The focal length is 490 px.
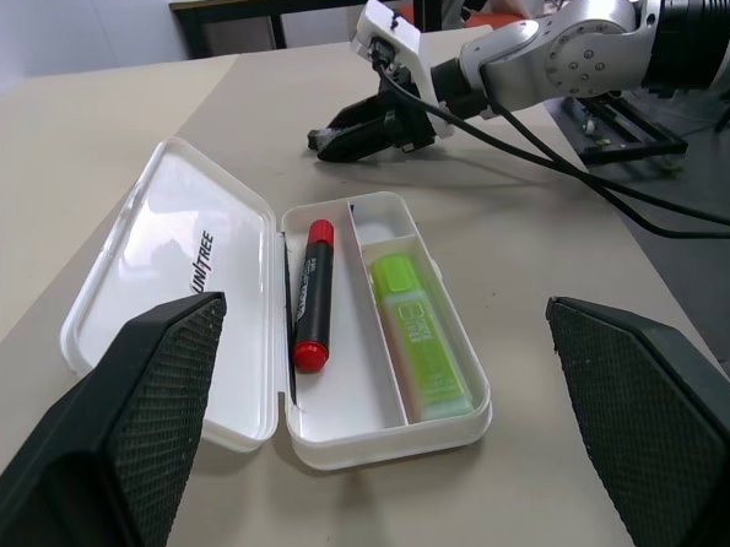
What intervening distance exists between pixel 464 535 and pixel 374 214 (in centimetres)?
21.1

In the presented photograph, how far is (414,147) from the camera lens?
15.92 inches

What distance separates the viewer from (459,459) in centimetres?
19.9

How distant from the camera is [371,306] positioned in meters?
0.254

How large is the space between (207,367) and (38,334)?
9.98 inches

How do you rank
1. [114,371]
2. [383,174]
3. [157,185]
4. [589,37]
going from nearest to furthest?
1. [114,371]
2. [157,185]
3. [589,37]
4. [383,174]

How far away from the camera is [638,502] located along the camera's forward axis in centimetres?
7.2

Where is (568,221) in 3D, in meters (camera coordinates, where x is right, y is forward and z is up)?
(0.134, 0.321, 0.034)

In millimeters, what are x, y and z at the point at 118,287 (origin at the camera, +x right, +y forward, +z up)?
(-94, 181, -5)

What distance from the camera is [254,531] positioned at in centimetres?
18.0

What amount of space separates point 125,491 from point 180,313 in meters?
0.031

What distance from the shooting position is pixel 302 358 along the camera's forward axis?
22.5cm

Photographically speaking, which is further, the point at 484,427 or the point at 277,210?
the point at 277,210

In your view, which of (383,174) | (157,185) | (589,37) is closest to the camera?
(157,185)

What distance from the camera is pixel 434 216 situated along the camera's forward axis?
1.120 ft

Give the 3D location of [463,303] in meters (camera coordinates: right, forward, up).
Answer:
(0.055, 0.275, -0.017)

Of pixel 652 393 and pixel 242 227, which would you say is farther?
pixel 242 227

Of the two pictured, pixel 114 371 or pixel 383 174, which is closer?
pixel 114 371

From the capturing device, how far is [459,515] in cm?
18.0

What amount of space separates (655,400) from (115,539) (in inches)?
2.98

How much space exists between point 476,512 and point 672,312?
0.152 m

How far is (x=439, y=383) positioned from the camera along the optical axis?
20.7 cm

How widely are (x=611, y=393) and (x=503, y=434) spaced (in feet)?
0.452
